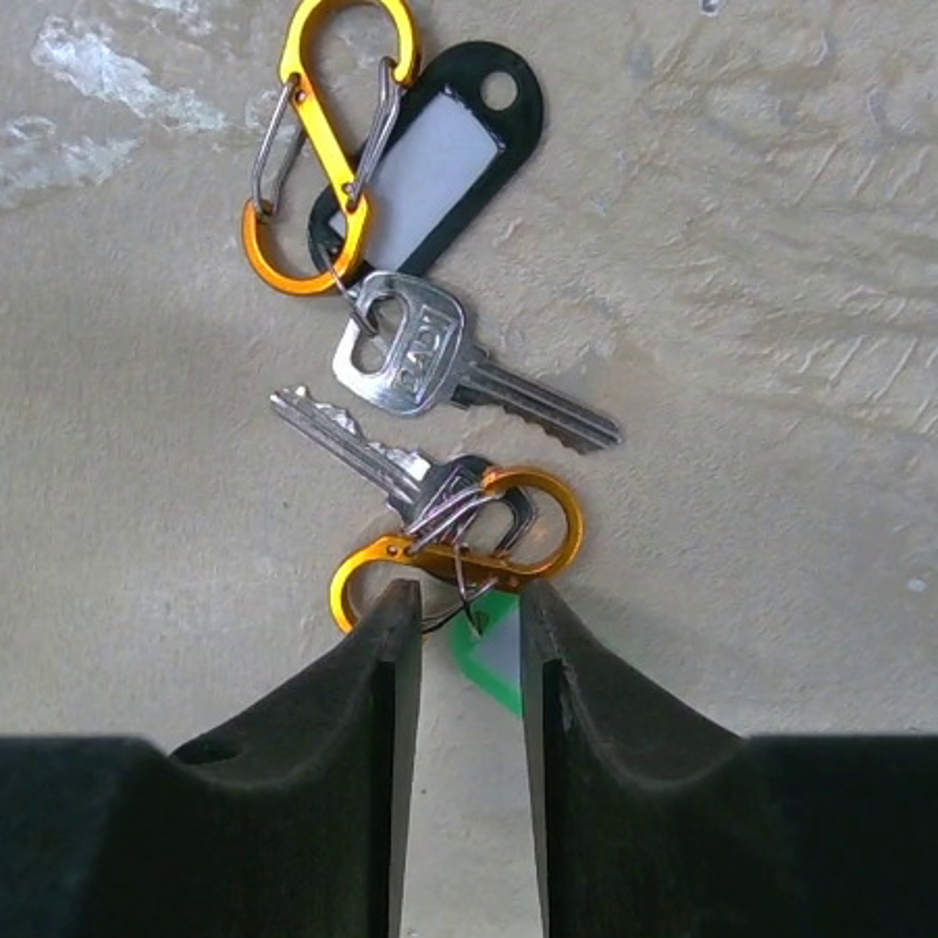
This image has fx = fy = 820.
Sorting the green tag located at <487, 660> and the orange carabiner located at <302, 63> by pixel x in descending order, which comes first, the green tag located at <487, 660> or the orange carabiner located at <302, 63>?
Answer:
the green tag
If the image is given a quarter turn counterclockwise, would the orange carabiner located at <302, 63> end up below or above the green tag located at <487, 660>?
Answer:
below
